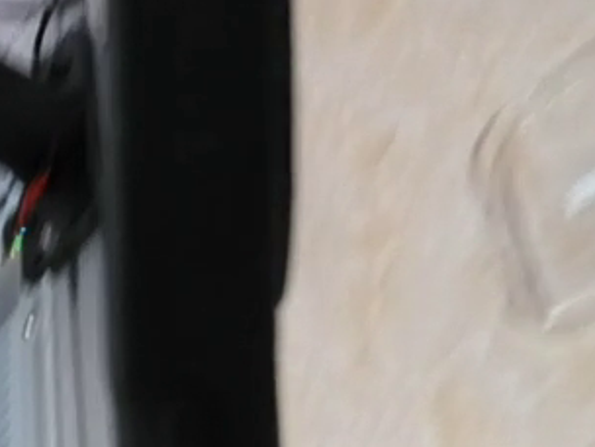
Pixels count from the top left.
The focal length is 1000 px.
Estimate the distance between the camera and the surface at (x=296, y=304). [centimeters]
approx. 36.3 cm
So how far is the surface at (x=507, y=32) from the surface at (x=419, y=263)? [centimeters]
approx. 8.5 cm
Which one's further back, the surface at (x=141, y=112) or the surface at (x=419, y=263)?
the surface at (x=419, y=263)
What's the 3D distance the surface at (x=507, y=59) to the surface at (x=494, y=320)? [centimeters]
approx. 9.2 cm
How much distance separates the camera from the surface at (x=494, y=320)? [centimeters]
approx. 29.0 cm
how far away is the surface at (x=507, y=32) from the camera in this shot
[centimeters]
approx. 33.5 cm
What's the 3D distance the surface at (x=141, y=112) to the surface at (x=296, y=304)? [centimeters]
approx. 30.5 cm
